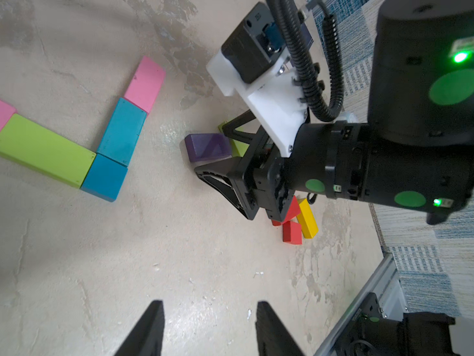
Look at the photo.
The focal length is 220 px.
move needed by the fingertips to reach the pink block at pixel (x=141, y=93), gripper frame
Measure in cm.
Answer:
left 7.5 cm; up 6.9 cm; forward 18.2 cm
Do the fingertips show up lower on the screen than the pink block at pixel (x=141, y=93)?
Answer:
yes
